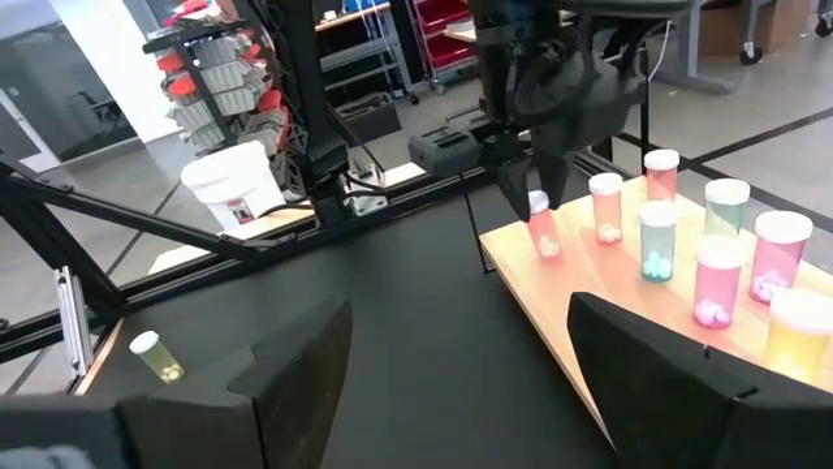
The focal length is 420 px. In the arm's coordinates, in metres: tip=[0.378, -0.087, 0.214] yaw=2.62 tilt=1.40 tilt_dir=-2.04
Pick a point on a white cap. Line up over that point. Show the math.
White cap: pixel (782, 227)
Spot straight below the gripper: below the image
Error right in the image ~ 0.192 m
Error up in the image ~ 0.142 m
Image right, in the arm's axes = (cos(yaw), sin(yaw)) = (cos(2.62), sin(2.62)) = (-0.867, 0.498)
Image up, in the arm's axes = (-sin(yaw), cos(yaw)) = (-0.498, -0.867)
Move = error right * image right + error up * image up = 0.192 * (-0.867, 0.498) + 0.142 * (-0.498, -0.867) = (-0.237, -0.027) m
New position = tip + move = (0.378, -0.087) + (-0.237, -0.027) = (0.141, -0.114) m
Distance to move = sqrt((-0.237)**2 + (-0.027)**2) = 0.239 m
Lined up already (within 0.02 m)? 0.239 >= 0.02, so no
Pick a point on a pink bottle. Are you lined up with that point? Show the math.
Pink bottle: pixel (721, 254)
Spot straight below the gripper: below the image
Error right in the image ~ 0.148 m
Error up in the image ~ 0.130 m
Image right, in the arm's axes = (cos(yaw), sin(yaw)) = (cos(2.62), sin(2.62)) = (-0.867, 0.498)
Image up, in the arm's axes = (-sin(yaw), cos(yaw)) = (-0.498, -0.867)
Move = error right * image right + error up * image up = 0.148 * (-0.867, 0.498) + 0.130 * (-0.498, -0.867) = (-0.193, -0.039) m
New position = tip + move = (0.378, -0.087) + (-0.193, -0.039) = (0.185, -0.126) m
Distance to move = sqrt((-0.193)**2 + (-0.039)**2) = 0.197 m
Lined up (within 0.02 m)? 0.197 >= 0.02, so no
